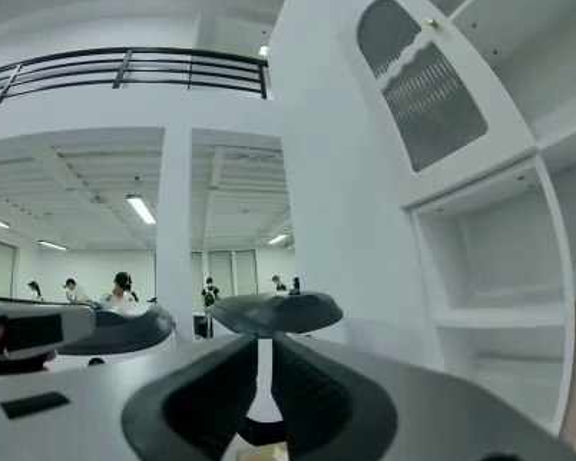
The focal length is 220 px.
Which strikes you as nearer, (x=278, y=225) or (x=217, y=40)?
(x=217, y=40)

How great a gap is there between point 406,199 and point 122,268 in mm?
5621

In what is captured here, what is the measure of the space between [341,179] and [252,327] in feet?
2.699

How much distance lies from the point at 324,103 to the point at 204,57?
2.001m

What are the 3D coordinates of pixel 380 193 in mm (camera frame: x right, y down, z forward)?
(384, -149, 864)

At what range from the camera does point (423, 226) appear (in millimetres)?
458

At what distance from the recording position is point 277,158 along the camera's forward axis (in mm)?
2636

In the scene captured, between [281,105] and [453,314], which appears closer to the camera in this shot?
[453,314]

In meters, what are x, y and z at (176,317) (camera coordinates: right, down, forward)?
(-0.708, 0.570, 1.239)

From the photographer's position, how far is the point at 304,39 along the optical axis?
134.7 centimetres

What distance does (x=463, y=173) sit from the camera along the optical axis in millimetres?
341

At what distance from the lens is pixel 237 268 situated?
4.641 meters

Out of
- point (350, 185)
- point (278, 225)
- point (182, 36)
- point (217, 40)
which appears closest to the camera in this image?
point (350, 185)

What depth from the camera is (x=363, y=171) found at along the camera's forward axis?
949mm

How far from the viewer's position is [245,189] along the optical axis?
10.479ft

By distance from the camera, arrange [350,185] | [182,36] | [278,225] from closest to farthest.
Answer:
[350,185] → [182,36] → [278,225]

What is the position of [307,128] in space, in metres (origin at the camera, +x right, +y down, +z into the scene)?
(0.144, -0.714, 1.428)

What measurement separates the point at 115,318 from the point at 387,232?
101.2 cm

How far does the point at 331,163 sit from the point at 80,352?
1351 millimetres

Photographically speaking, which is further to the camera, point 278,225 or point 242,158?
point 278,225

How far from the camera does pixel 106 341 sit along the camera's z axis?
1.542 feet

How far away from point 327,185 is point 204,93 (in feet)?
4.767

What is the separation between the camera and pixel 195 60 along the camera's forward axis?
6.482 ft
